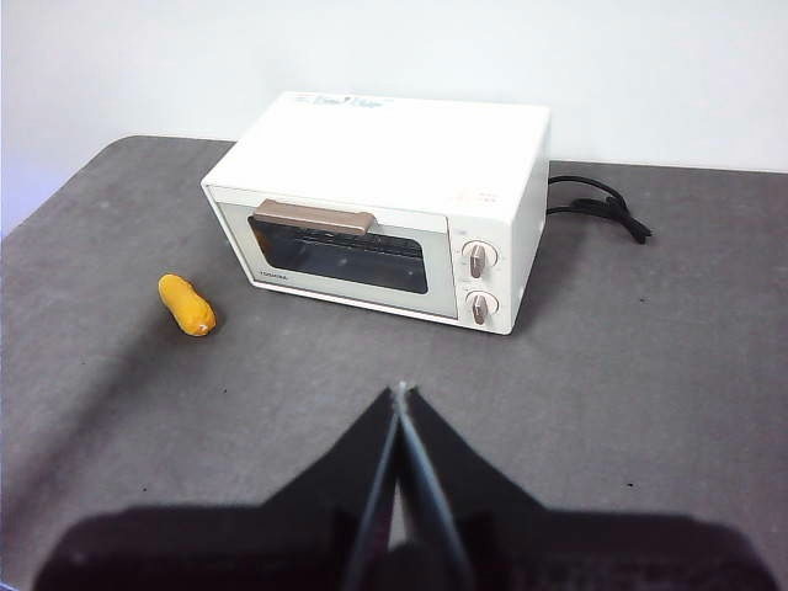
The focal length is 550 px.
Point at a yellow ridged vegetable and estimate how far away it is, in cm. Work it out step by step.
Pixel: (192, 313)
Edges: (172, 313), (198, 295)
Size in pixels = sqrt((198 - 172)^2 + (313 - 295)^2) = 32 px
True size ≈ 4.0 cm
Distance from the camera = focal length * true size / size in pixels = 550 * 4.0 / 32 = 68.8 cm
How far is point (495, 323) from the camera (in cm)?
63.9
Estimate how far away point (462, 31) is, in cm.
78.9
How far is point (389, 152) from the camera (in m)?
0.618
